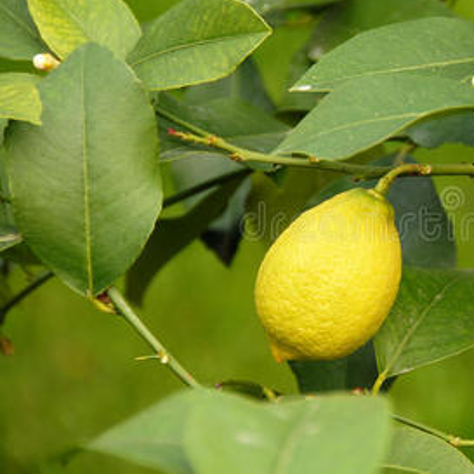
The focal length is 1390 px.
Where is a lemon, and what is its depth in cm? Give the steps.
Position in the image: (330, 278)
Edges: (280, 360), (379, 193)
Size in the image = sqrt((379 - 280)^2 + (360 - 193)^2) = 194 px
True size: about 8.3 cm
Depth = focal length * true size / size in the image = 1390 * 8.3 / 194 = 59.5 cm
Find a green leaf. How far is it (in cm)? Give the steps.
Position in the image: (87, 171)
Edges: (80, 292), (92, 44)
Size in the image = sqrt((92 - 80)^2 + (292 - 44)^2) = 248 px
True size: about 10.5 cm
Depth = focal length * true size / size in the image = 1390 * 10.5 / 248 = 58.9 cm
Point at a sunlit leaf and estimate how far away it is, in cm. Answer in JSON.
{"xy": [443, 316], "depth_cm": 65.8}
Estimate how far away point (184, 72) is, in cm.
60.8
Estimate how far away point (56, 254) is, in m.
0.593
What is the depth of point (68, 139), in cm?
58.5
